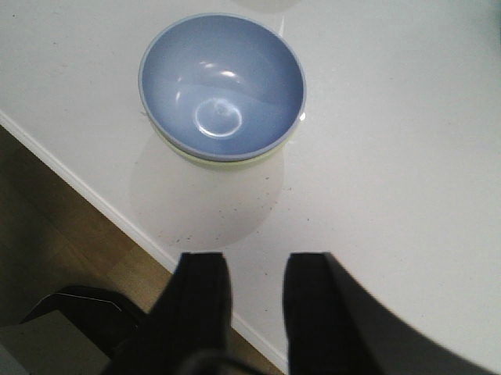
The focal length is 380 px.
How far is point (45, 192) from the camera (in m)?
1.081
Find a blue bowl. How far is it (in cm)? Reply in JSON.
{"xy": [221, 81], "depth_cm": 36.8}
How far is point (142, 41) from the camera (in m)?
0.413
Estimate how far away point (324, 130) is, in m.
0.380
